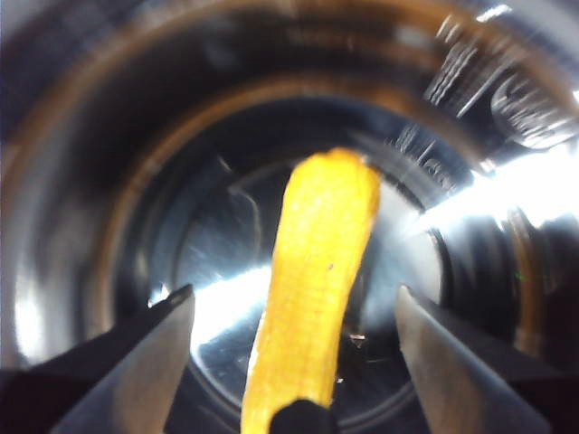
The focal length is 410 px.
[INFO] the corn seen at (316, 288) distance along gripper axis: 1.5 cm
